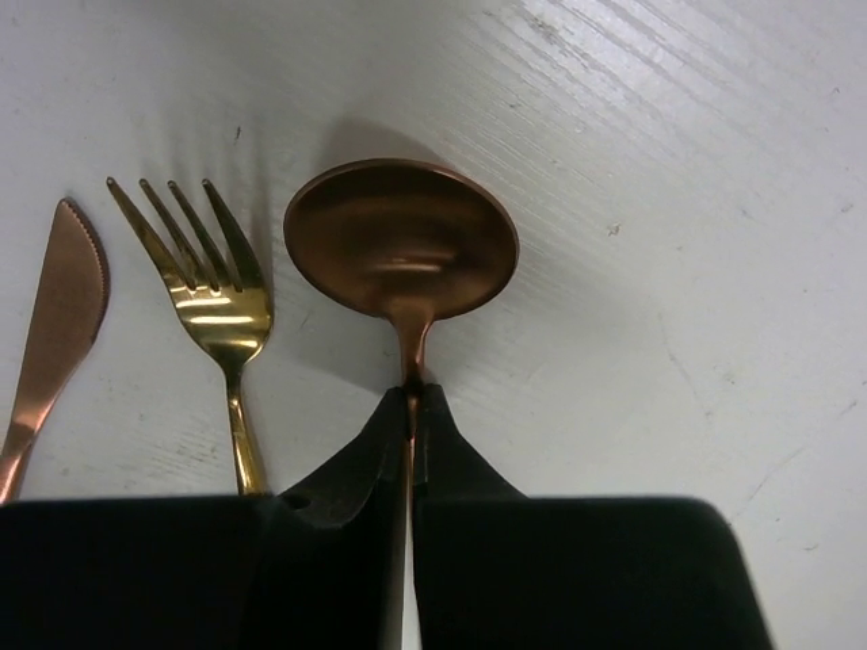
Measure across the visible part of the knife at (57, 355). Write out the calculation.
Physical size ≈ 1.5 cm
Edge pixels: (25, 348), (82, 361)
Size in pixels = √((82 − 25)² + (361 − 348)²) = 58 px
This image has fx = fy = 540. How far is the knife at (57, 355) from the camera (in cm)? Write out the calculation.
Distance = focal length × physical size / size in pixels = 540 × 1.5 / 58 = 14.0 cm
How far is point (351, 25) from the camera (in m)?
0.10
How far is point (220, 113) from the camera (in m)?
0.11
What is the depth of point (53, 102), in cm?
11.0
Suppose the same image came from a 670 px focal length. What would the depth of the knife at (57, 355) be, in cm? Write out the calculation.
Distance = focal length × physical size / size in pixels = 670 × 1.5 / 58 = 17.3 cm
